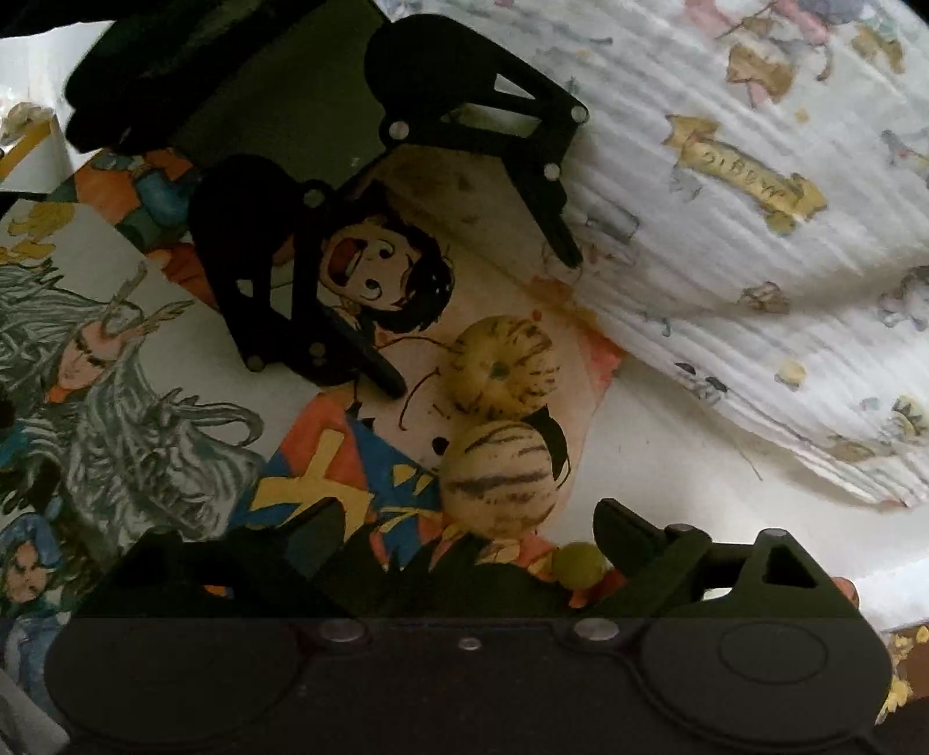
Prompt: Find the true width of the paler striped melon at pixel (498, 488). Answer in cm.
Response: 4.5 centimeters, roughly.

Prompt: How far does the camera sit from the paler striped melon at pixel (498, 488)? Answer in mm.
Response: Its depth is about 163 millimeters.

